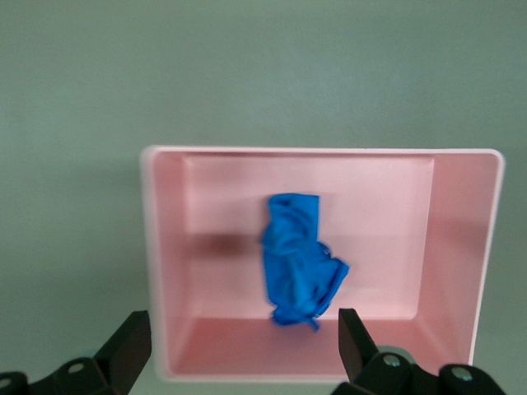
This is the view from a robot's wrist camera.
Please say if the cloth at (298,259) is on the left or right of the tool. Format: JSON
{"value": "right"}
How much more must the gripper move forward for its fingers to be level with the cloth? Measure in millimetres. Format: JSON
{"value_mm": 173}
